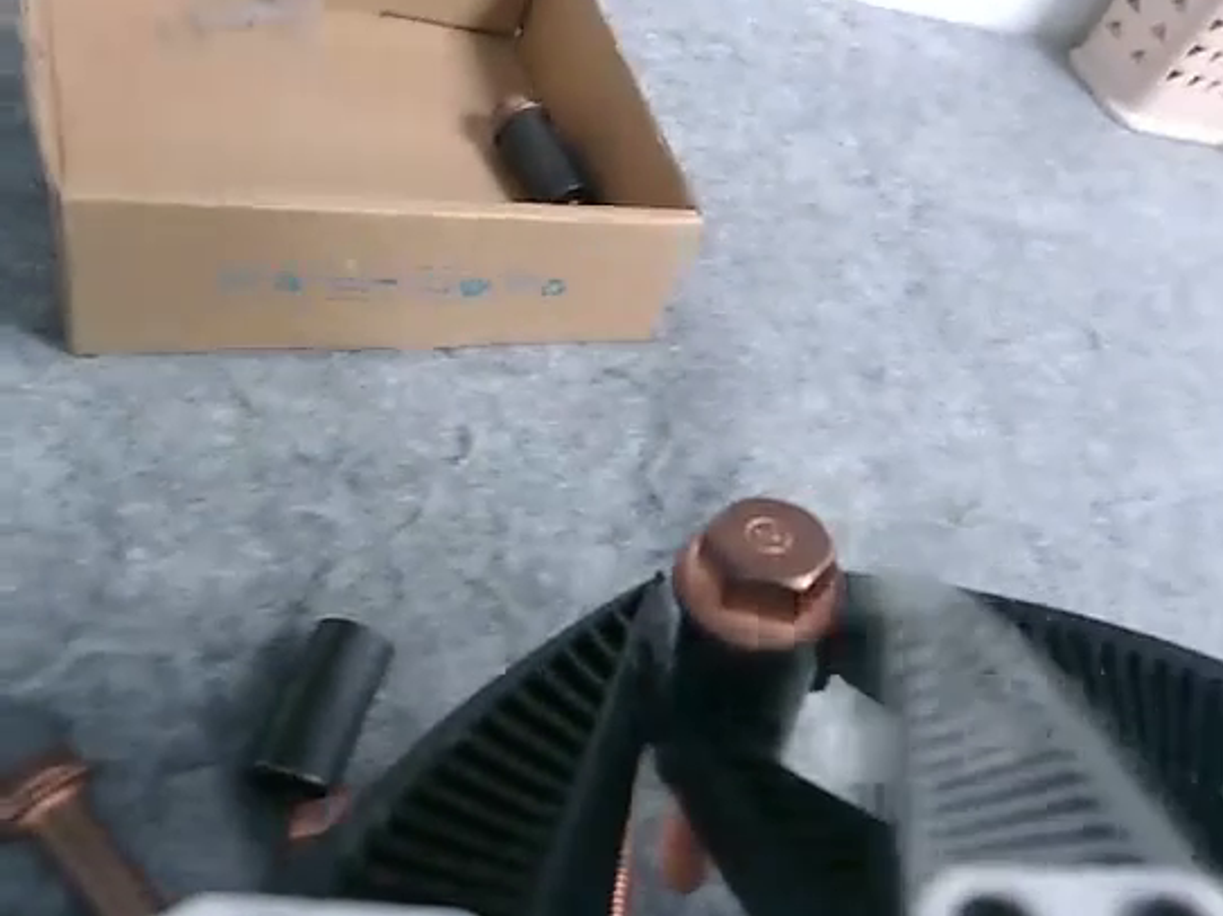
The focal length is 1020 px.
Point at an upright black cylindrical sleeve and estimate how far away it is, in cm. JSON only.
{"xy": [727, 698], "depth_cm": 11.6}
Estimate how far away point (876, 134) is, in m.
0.438
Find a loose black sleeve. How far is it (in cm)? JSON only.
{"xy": [317, 702], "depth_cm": 20.1}
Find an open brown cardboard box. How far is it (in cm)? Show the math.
Position in the image: (339, 292)
Opposite edges: (38, 136), (658, 126)
Size in pixels = √((658 - 38)² + (136 - 126)²) = 620 px
Real size ≈ 15.5 cm
Distance = focal length · real size / size in pixels = 1020 · 15.5 / 620 = 25.5 cm
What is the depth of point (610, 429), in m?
0.286
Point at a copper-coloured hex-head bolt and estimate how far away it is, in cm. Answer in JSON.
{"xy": [761, 567], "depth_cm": 11.1}
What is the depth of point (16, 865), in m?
0.178
